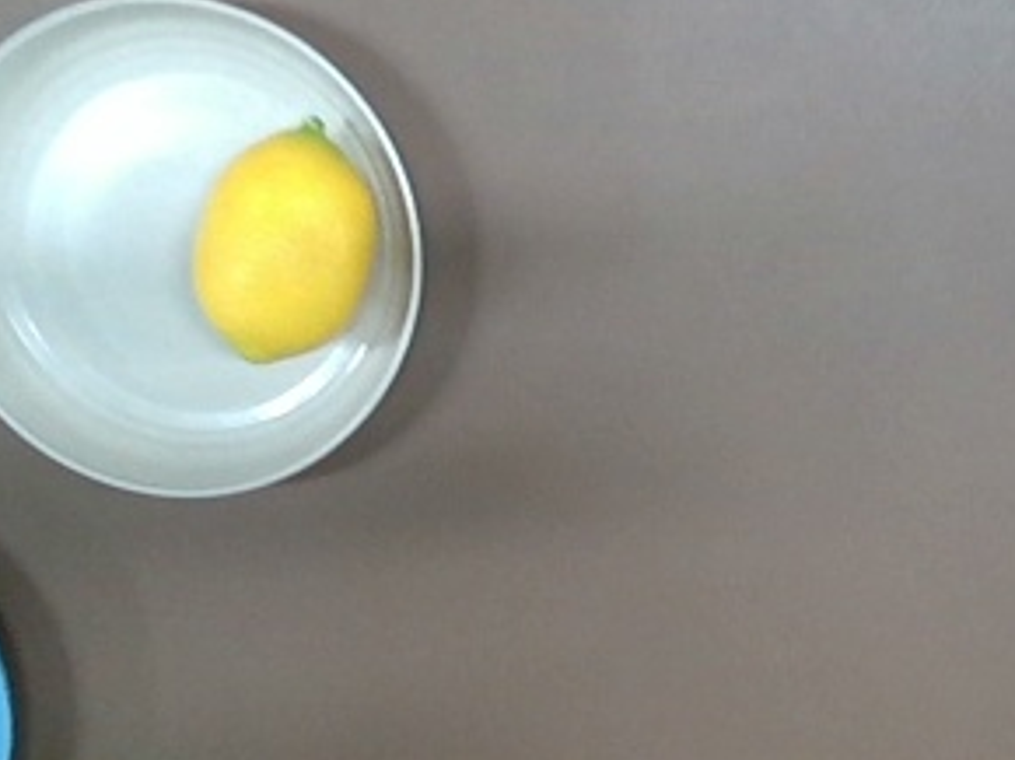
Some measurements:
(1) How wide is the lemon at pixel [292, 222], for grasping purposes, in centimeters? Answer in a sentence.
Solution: The width of the lemon at pixel [292, 222] is 7.1 cm.
